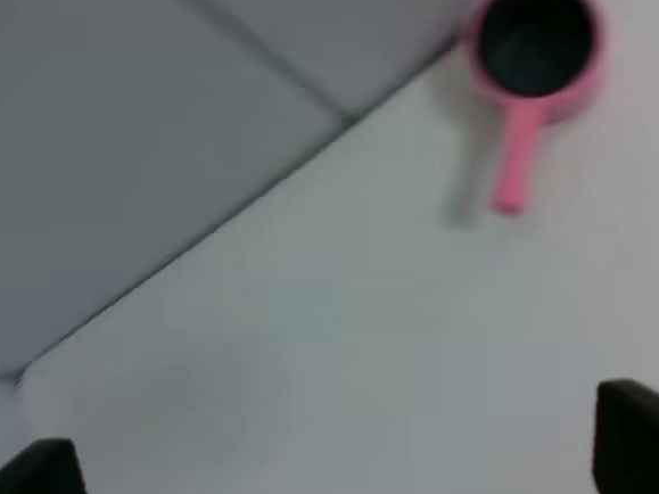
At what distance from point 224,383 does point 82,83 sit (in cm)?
26.7

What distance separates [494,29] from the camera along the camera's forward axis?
480mm

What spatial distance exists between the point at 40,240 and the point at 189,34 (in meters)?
0.211

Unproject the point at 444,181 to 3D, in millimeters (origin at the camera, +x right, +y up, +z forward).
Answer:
(87, 49, 518)

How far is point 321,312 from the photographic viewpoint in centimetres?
54.6

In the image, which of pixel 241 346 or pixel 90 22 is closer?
pixel 90 22

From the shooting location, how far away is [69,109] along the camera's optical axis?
0.431 metres

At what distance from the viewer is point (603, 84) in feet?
1.570

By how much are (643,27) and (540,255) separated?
0.170 metres

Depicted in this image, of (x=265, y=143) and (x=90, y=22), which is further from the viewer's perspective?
(x=265, y=143)

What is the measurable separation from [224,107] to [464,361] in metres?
0.246

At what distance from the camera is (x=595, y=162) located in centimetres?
47.3

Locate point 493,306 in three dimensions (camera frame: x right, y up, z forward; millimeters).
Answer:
(116, -42, 487)

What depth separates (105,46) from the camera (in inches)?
15.84

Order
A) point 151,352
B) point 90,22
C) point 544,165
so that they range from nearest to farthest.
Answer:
1. point 90,22
2. point 544,165
3. point 151,352

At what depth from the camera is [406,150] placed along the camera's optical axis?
0.536 meters

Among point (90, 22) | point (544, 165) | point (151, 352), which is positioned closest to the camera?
point (90, 22)

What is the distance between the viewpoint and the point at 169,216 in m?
0.571

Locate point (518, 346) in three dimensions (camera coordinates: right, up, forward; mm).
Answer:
(131, -69, 475)

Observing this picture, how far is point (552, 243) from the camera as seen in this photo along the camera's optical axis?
1.564 feet

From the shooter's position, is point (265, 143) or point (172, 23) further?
point (265, 143)

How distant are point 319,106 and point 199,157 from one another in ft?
0.324

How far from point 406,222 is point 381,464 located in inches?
7.12
